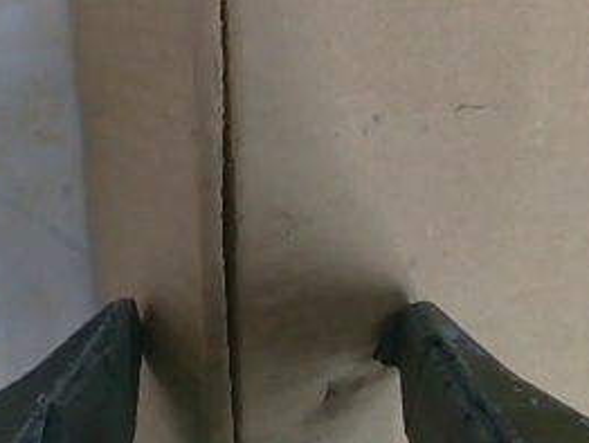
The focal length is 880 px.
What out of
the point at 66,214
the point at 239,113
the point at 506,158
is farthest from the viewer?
the point at 66,214

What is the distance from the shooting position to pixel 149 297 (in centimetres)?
14.8

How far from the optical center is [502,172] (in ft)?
0.497

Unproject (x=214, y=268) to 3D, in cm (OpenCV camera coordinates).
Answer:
(-1.2, 0.7, 12.9)

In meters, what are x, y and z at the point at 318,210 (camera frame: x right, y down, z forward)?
(0.004, -0.002, 0.135)

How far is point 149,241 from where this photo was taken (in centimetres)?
14.4

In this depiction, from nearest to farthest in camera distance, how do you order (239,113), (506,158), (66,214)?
(239,113) < (506,158) < (66,214)

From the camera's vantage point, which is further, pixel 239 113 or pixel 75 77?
pixel 75 77

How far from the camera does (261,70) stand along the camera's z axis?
125 millimetres

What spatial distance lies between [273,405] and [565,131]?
0.232 feet

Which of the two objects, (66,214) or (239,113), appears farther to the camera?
(66,214)

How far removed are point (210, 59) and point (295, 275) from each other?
36 mm

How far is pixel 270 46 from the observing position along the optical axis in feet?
0.408

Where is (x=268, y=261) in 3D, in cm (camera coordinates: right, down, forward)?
(-0.4, 0.6, 13.2)

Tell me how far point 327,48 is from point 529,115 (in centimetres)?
4.3

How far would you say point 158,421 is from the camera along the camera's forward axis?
0.493 ft

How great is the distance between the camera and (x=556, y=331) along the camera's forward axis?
0.550ft

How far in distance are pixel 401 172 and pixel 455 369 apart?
0.039 m

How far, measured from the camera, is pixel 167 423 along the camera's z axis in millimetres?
147

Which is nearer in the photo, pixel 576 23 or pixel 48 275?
pixel 576 23

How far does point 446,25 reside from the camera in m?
0.139

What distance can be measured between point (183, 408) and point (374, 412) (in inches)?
1.30
